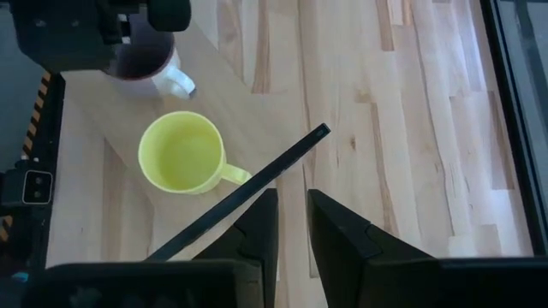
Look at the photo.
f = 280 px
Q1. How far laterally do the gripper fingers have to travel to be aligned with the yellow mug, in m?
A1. 0.126 to the left

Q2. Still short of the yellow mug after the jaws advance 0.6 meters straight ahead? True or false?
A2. False

